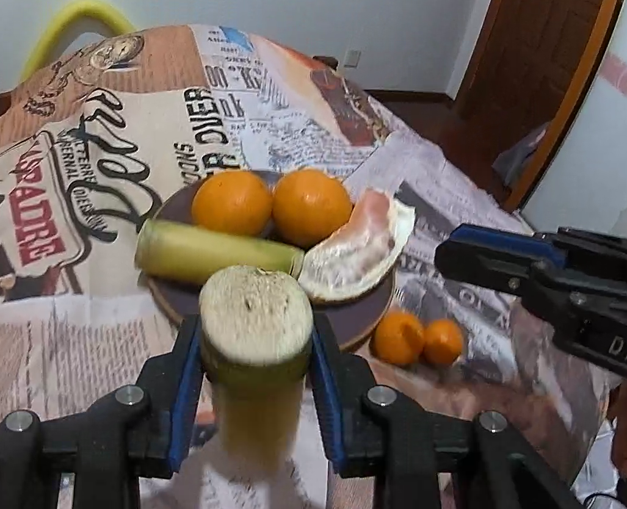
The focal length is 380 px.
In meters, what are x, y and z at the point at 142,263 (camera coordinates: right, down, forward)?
(-0.111, 0.007, 0.227)

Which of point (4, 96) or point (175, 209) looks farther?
point (4, 96)

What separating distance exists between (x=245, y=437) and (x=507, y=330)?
10.47 inches

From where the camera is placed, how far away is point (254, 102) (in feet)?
1.658

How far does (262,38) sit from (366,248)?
0.560 metres

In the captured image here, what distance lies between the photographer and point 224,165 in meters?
0.393

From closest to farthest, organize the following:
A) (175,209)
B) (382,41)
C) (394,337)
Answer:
(394,337), (175,209), (382,41)

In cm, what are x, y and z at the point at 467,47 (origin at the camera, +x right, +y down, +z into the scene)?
(102.0, -126.4, 196.9)

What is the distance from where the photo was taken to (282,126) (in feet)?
1.570

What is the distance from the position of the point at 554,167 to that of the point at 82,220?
1.476 meters

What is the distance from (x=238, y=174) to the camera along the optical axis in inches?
11.10

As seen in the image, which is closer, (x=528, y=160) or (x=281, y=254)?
(x=281, y=254)

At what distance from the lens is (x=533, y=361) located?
28.8 cm

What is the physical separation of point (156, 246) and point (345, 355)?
0.170 meters

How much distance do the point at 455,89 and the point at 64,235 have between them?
2.483 metres

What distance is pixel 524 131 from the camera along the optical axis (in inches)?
71.49

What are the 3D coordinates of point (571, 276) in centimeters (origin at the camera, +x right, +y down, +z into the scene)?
(9.7, 1.0, 11.6)

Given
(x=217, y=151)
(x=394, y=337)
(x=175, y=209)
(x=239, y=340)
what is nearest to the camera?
(x=239, y=340)

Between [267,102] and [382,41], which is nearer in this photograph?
[267,102]

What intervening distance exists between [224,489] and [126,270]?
0.166 meters

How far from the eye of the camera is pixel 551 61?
151.7 centimetres

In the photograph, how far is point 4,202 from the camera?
0.241 metres

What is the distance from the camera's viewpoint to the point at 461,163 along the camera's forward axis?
180.3 cm
